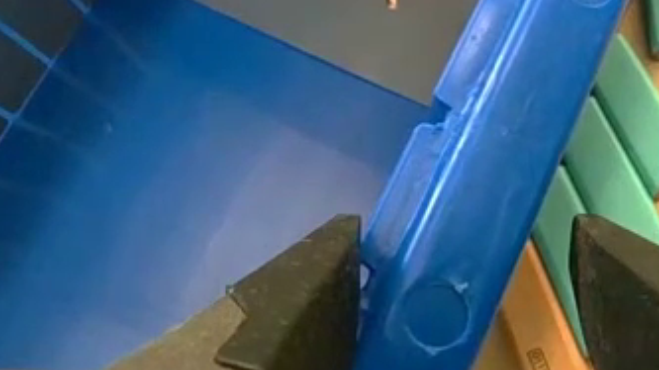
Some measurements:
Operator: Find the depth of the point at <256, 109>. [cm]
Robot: 29.3 centimeters
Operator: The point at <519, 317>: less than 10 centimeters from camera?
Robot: no
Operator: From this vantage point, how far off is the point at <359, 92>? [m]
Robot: 0.286 meters
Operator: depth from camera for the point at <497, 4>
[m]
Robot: 0.106 meters
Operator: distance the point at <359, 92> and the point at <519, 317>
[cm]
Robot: 11.8 centimeters
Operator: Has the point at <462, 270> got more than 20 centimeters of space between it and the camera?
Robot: no
